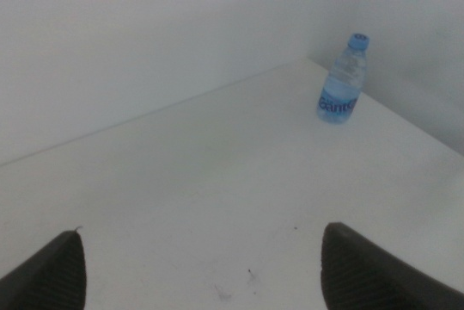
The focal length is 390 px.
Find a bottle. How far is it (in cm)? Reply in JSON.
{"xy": [343, 79], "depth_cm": 67.7}
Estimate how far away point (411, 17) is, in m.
0.826
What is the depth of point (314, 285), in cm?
50.3
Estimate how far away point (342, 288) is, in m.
0.104
